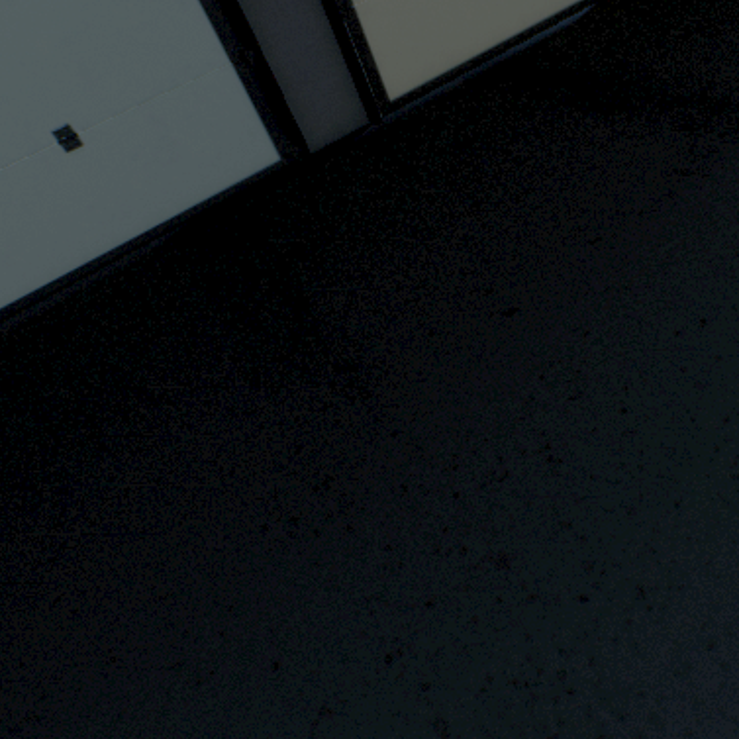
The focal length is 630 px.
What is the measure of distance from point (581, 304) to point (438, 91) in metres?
1.88

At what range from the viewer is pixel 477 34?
2915 millimetres

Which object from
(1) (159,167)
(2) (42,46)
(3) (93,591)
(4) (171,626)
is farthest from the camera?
(1) (159,167)

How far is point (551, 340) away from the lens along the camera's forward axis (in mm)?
1489

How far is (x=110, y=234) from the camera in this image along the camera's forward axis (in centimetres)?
274

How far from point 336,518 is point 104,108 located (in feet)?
6.42

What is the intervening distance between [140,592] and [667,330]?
1.27 m

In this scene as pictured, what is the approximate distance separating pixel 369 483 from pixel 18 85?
2.01m

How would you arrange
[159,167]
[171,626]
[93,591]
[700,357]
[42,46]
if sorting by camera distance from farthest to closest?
[159,167]
[42,46]
[93,591]
[171,626]
[700,357]

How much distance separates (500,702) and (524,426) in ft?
1.71

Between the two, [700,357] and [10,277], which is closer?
[700,357]

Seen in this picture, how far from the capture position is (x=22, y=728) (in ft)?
4.49

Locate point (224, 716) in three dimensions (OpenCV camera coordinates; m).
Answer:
(-0.23, 0.57, 1.21)

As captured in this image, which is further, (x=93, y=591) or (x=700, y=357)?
(x=93, y=591)

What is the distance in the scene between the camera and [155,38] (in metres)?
2.42

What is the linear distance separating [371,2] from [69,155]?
1.41 metres

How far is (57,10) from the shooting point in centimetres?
227

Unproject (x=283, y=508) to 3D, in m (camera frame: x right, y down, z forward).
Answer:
(-0.17, 0.29, 1.47)

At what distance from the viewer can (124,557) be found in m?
1.57

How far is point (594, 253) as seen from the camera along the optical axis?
1644 millimetres

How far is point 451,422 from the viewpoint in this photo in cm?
144

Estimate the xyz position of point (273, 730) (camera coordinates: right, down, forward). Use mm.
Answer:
(-139, 573, 1154)

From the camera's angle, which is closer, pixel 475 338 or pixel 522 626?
pixel 522 626
